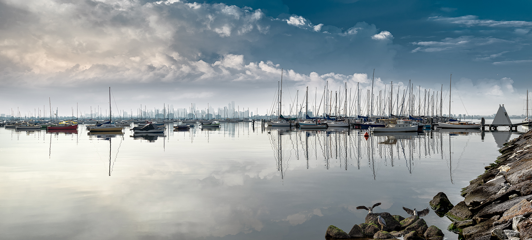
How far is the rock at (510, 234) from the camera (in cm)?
785.5
